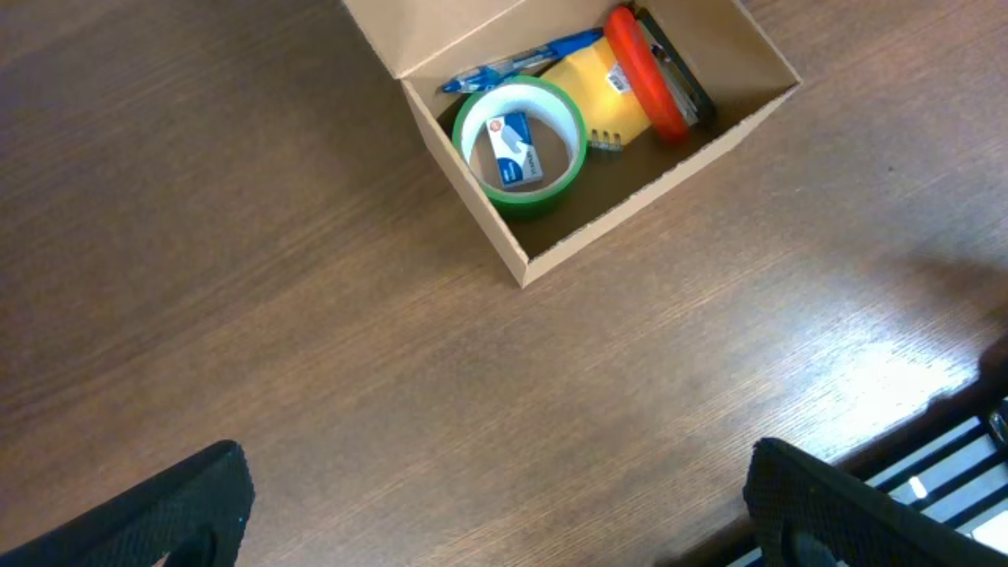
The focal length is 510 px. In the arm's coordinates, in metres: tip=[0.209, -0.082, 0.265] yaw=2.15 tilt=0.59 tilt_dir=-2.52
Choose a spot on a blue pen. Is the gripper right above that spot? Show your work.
Blue pen: at (489, 76)
Where the gripper would land: (515, 383)
Error right in the image: about -0.018 m
Error up in the image: about 0.202 m
Image right, in the arm's axes = (cos(yaw), sin(yaw)) = (cos(2.15), sin(2.15)) = (-0.547, 0.837)
Image up, in the arm's axes = (-sin(yaw), cos(yaw)) = (-0.837, -0.547)
Move = error right * image right + error up * image up = -0.018 * (-0.547, 0.837) + 0.202 * (-0.837, -0.547) = (-0.159, -0.126) m
Target = tip + move = (0.209, -0.082) + (-0.159, -0.126) = (0.050, -0.208) m
Distance to move = sqrt((-0.159)^2 + (-0.126)^2) = 0.203 m
Lined up (within 0.02 m)? 0.203 >= 0.02, so no
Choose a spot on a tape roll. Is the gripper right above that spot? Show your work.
Tape roll: at (529, 95)
Where the gripper would land: (515, 383)
Error right in the image: about 0.009 m
Error up in the image: about 0.201 m
Image right, in the arm's axes = (cos(yaw), sin(yaw)) = (cos(2.15), sin(2.15)) = (-0.547, 0.837)
Image up, in the arm's axes = (-sin(yaw), cos(yaw)) = (-0.837, -0.547)
Move = error right * image right + error up * image up = 0.009 * (-0.547, 0.837) + 0.201 * (-0.837, -0.547) = (-0.173, -0.102) m
Target = tip + move = (0.209, -0.082) + (-0.173, -0.102) = (0.036, -0.184) m
Distance to move = sqrt((-0.173)^2 + (-0.102)^2) = 0.201 m
Lined up (within 0.02 m)? 0.201 >= 0.02, so no
